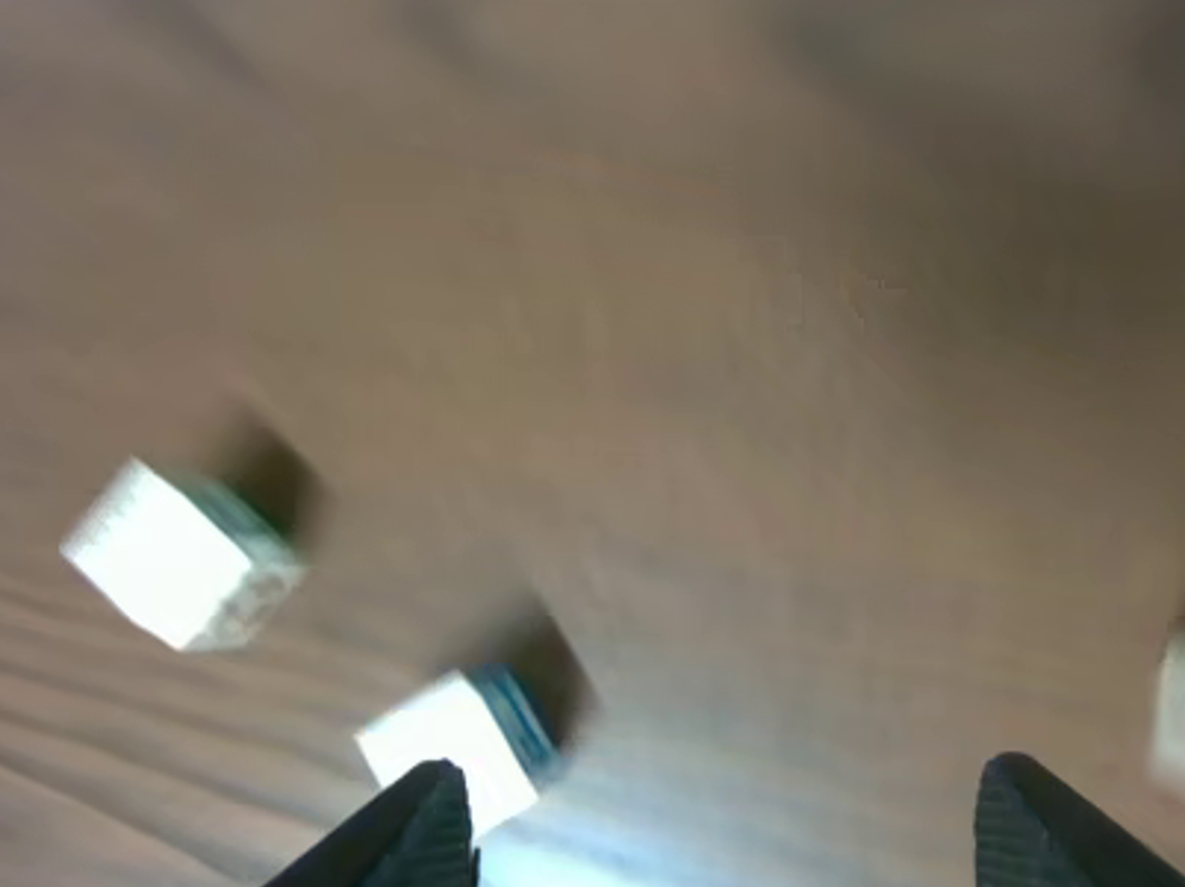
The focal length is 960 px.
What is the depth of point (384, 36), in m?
0.27
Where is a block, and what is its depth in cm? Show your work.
Location: (172, 546)
Edge pixels: (130, 621), (234, 496)
Span in the image = sqrt((234 - 130)^2 + (621 - 496)^2) = 163 px
Actual span ≈ 3.9 cm
Distance from the camera = focal length * actual span / span in the image = 960 * 3.9 / 163 = 23.0 cm
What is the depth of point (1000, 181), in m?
0.24
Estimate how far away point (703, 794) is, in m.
0.24
